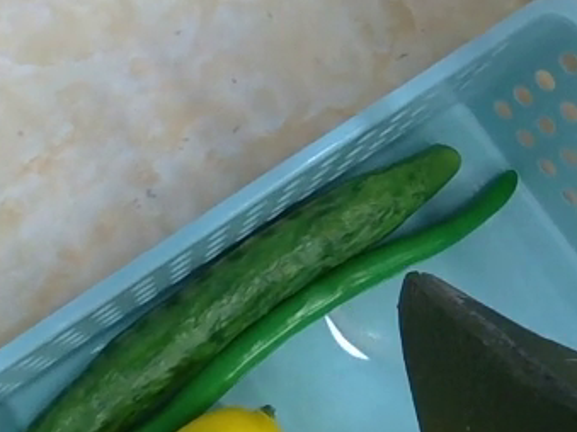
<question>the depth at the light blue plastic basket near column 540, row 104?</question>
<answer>11.5 in</answer>
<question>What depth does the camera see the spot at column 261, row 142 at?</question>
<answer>12.6 in</answer>
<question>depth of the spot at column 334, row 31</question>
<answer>13.2 in</answer>
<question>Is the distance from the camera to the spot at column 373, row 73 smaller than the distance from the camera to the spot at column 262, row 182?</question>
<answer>No</answer>
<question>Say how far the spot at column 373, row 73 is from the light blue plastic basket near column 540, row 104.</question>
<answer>2.9 in</answer>
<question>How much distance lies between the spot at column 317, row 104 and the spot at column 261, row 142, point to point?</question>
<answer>1.2 in</answer>
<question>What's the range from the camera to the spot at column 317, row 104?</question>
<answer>12.9 in</answer>
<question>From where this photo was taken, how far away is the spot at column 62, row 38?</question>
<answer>12.3 in</answer>
